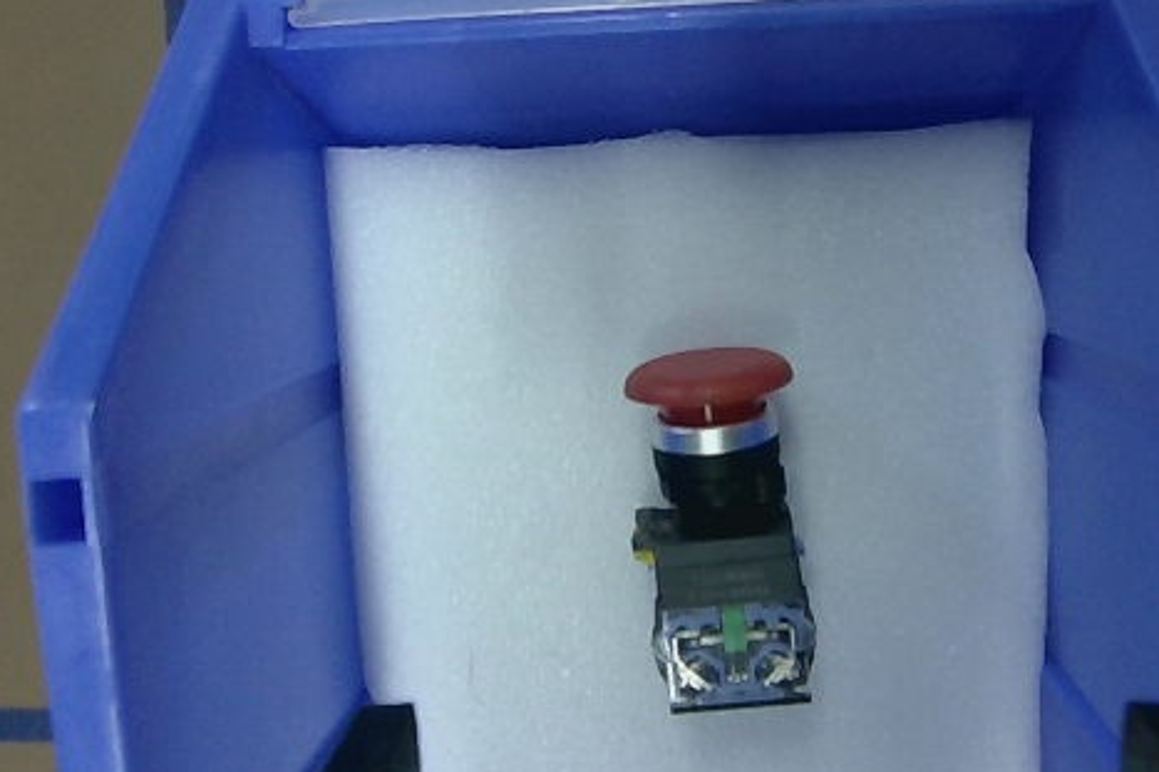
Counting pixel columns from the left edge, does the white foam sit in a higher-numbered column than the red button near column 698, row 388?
No
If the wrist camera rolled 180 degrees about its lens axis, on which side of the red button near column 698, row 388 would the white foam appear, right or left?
Right
